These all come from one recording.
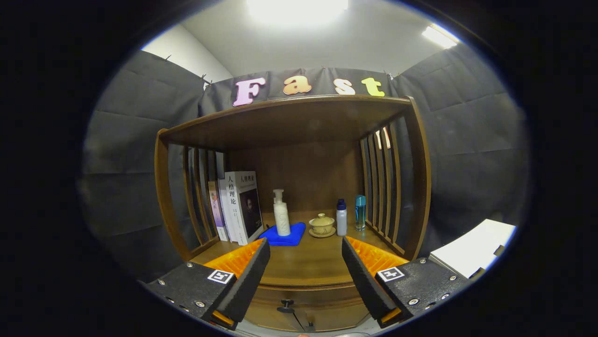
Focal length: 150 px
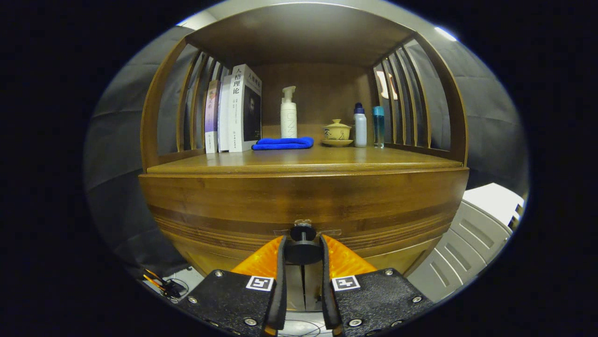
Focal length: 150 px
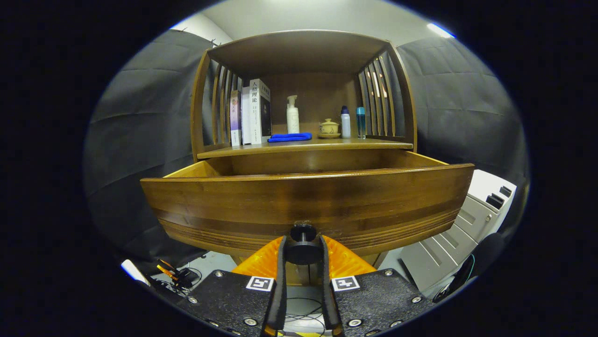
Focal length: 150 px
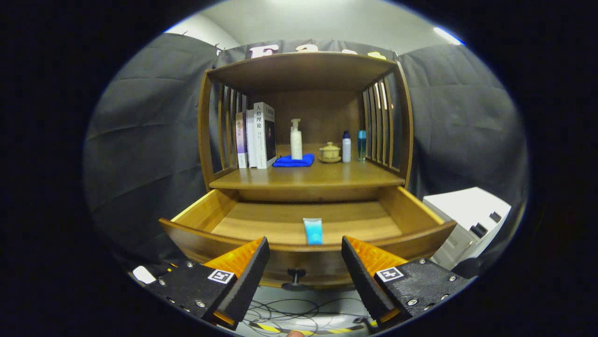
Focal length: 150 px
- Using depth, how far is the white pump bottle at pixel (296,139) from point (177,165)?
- approximately 0.744 m
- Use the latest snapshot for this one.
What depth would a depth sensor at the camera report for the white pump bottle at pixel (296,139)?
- approximately 0.556 m
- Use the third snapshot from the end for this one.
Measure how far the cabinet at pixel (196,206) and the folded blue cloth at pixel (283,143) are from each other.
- approximately 0.249 m
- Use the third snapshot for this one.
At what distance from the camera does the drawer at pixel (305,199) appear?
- approximately 0.139 m
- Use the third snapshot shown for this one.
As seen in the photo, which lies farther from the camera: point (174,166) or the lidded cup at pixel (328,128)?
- point (174,166)
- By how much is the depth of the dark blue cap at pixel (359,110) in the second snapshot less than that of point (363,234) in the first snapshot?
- 0.079 m
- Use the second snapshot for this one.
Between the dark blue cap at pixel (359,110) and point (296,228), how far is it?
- approximately 0.362 m
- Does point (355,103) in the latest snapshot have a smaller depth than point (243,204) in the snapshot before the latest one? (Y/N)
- N
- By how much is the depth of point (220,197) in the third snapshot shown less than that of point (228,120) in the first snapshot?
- 0.108 m
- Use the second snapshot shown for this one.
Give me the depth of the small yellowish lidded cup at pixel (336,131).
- approximately 0.361 m
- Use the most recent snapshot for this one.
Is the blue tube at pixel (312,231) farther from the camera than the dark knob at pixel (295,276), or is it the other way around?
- the blue tube
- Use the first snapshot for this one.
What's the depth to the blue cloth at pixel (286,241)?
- approximately 0.416 m
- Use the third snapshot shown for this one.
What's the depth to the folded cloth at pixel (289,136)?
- approximately 0.493 m
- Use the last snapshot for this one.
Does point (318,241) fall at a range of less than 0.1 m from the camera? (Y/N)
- N
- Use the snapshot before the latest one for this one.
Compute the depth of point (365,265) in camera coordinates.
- approximately 0.078 m
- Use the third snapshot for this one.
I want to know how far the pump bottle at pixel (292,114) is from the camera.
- approximately 0.506 m
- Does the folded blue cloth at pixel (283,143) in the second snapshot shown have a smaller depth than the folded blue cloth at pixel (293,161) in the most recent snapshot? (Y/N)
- Y
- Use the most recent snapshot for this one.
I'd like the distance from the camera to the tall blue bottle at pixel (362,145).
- approximately 0.556 m
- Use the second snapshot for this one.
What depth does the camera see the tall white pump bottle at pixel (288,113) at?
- approximately 0.365 m
